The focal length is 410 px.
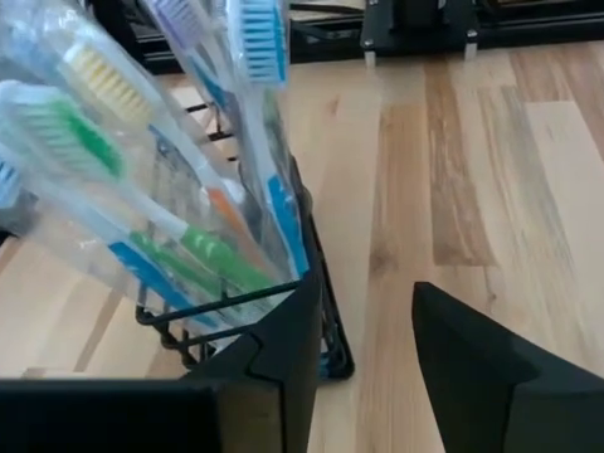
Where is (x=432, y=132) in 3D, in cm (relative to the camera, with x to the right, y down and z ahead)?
(11.7, -8.4, 35.8)

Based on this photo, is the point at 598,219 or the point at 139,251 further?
the point at 598,219

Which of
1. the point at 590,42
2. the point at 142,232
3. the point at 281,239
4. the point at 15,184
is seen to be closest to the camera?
the point at 15,184

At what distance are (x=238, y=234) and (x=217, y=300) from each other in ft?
0.099

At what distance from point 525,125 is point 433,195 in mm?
117

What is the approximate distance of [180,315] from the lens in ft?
0.553

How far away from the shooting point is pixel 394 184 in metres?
0.324

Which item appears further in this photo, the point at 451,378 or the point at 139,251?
the point at 139,251

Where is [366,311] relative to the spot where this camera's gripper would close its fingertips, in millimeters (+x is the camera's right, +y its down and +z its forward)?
(23, 35, 148)

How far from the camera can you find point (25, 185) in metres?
0.131

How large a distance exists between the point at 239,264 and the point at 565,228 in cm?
22.7

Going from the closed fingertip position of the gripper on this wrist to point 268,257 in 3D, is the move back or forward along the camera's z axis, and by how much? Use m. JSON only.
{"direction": "forward", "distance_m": 0.070}

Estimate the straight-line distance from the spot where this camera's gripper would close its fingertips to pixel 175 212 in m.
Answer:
0.080

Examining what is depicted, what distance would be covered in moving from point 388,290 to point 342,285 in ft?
0.099

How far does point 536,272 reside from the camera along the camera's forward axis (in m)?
0.250

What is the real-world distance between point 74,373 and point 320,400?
0.162 meters

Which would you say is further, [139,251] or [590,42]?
[590,42]

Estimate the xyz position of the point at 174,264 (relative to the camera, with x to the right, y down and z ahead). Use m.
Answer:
(-0.050, 0.015, 0.165)

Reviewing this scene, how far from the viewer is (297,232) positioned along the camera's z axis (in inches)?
6.95

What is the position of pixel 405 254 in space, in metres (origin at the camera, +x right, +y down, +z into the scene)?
(0.072, 0.020, 0.279)

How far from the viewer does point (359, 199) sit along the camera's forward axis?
32.2 cm

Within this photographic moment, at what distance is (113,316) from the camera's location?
29.3 cm

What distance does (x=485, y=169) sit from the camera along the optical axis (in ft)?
1.038

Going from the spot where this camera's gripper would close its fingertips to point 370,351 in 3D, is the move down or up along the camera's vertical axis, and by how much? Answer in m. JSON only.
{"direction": "down", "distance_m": 0.055}

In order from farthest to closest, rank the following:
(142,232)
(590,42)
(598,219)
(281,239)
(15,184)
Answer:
1. (590,42)
2. (598,219)
3. (281,239)
4. (142,232)
5. (15,184)

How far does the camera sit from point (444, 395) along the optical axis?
0.080m

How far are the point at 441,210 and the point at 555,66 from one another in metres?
0.230
